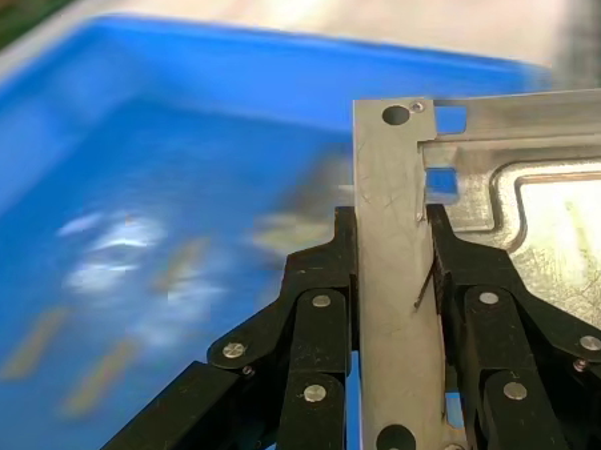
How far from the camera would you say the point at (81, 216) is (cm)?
44.4 cm.
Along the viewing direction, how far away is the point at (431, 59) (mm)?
379 mm.
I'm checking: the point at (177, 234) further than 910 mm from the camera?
No.
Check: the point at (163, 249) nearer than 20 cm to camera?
No.
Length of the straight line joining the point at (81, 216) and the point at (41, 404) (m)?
0.151 m.
